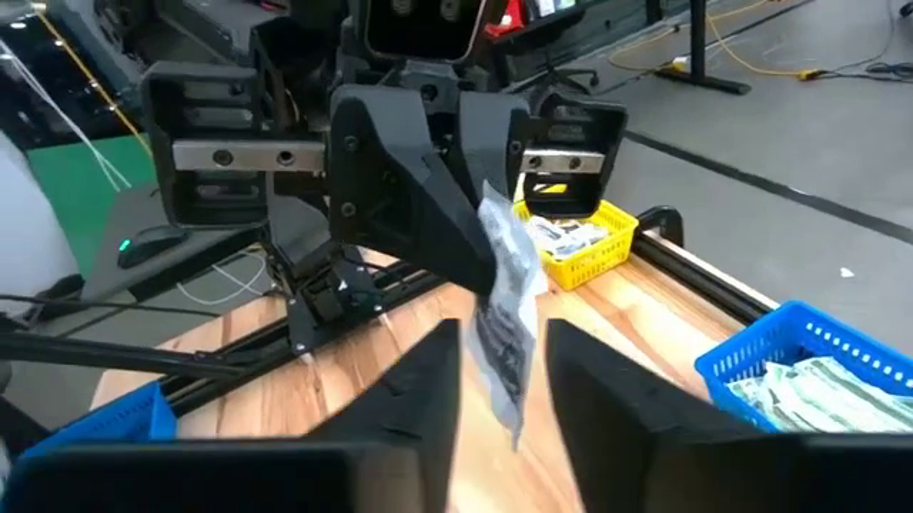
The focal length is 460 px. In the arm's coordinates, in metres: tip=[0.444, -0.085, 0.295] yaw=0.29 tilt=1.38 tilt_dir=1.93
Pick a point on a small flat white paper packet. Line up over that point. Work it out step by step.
Small flat white paper packet: pixel (502, 321)
Where the gripper would land: (513, 349)
Offset right in the picture ≈ -0.002 m
Offset up in the picture ≈ 0.008 m
Picture right, in the arm's axes = (cos(yaw), sin(yaw)) = (cos(0.29), sin(0.29)) = (0.958, 0.286)
Picture up, in the arm's axes = (-sin(yaw), cos(yaw)) = (-0.286, 0.958)
Move = offset right · picture right + offset up · picture up = -0.002 · (0.958, 0.286) + 0.008 · (-0.286, 0.958) = (-0.004, 0.007) m
Target = tip + move = (0.444, -0.085) + (-0.004, 0.007) = (0.440, -0.078) m
Distance to move = √((-0.004)² + 0.007²) = 0.008 m
Lined up before the move (within 0.02 m)? 0.008 < 0.02, so yes
